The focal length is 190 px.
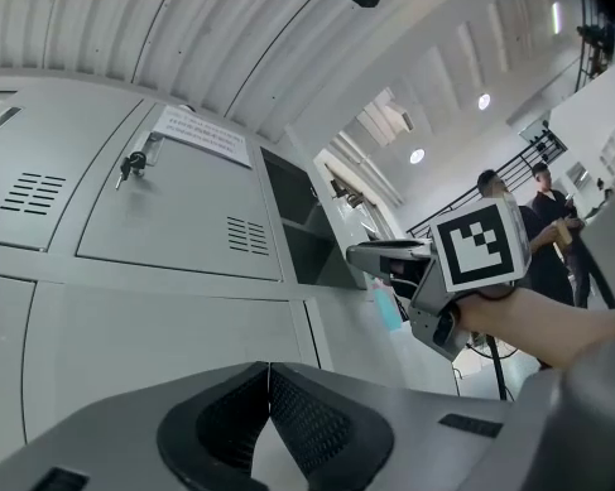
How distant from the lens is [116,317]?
106 millimetres

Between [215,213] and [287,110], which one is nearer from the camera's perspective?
[215,213]

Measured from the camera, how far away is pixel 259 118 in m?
1.39

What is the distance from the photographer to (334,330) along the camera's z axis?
299 millimetres

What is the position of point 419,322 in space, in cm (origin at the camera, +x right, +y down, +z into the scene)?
(12.5, 8.0, 18.9)

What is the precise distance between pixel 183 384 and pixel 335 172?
4.86 metres

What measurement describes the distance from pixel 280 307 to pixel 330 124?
4.983 feet

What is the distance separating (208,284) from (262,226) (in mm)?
152

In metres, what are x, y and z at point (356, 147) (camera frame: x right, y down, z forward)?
(1.199, -2.307, 4.331)

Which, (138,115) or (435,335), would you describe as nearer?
(435,335)

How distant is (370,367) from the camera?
31.8 centimetres

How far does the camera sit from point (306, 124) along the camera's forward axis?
1.41 meters

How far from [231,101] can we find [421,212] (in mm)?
6009

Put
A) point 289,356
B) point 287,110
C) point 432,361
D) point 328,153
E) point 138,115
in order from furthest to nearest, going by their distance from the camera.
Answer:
point 328,153
point 287,110
point 432,361
point 138,115
point 289,356

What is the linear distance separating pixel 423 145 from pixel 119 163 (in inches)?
254.47

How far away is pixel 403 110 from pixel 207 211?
16.418ft

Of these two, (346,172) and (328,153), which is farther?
(346,172)

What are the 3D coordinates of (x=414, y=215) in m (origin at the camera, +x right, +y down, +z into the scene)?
(3.354, -0.979, 5.779)

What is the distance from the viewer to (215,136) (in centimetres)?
37.9

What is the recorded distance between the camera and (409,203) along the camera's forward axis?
590.6cm

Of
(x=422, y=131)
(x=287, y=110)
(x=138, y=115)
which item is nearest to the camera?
(x=138, y=115)

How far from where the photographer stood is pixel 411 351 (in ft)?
1.43

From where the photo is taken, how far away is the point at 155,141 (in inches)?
9.65
